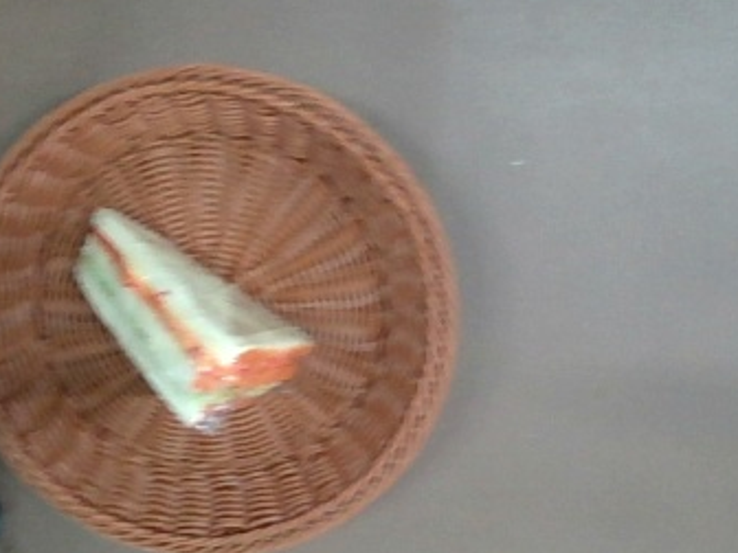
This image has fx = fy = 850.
the surface at 710,69 distance to camera ... 54.1 centimetres.
greater camera distance (the sandwich at pixel 185,319, the basket at pixel 354,442) ... The basket.
the surface at 506,95 camera depth ... 53.4 centimetres.
straight-line distance the basket at pixel 354,442 to the sandwich at pixel 185,319 ... 15.3 centimetres.
